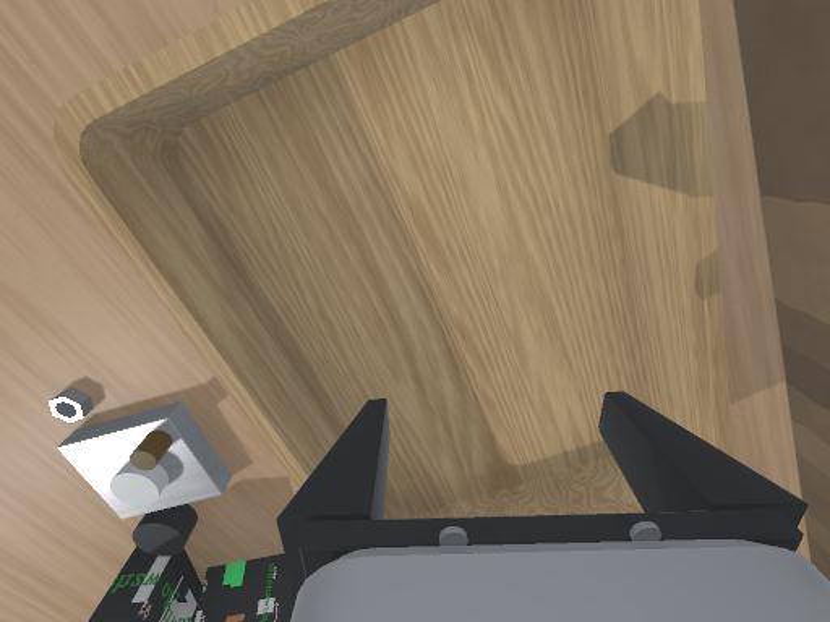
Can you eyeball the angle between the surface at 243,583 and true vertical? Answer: 21°
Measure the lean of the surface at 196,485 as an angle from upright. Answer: 90°
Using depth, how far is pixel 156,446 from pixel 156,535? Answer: 8.4 cm
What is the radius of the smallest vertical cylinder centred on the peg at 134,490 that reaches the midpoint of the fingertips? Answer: 20.9 cm
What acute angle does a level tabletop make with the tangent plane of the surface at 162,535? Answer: 0°
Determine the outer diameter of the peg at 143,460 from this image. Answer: 1.4 cm
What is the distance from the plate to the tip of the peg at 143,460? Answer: 1.6 cm
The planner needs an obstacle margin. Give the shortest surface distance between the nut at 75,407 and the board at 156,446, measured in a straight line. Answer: 1.0 cm
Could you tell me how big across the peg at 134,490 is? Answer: 2.6 cm
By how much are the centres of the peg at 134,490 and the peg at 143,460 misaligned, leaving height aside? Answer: 3.2 cm
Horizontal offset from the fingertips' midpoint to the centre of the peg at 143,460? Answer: 18.2 cm
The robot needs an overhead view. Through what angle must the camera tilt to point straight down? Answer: 25°
